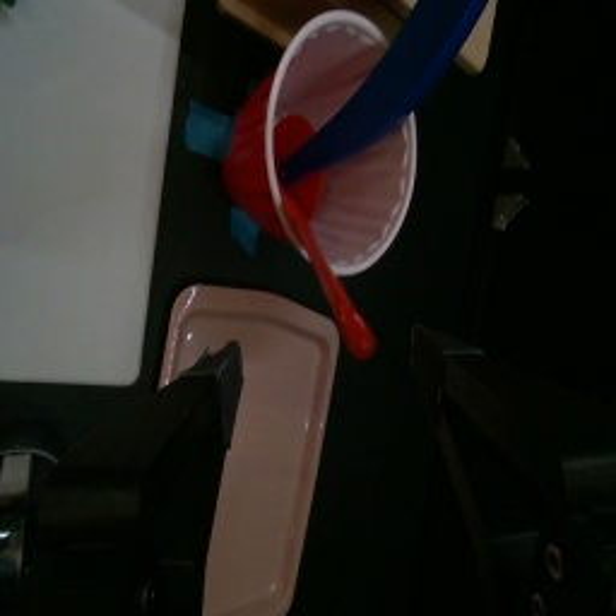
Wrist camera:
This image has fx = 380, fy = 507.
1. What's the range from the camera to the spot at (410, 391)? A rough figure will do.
around 43 cm
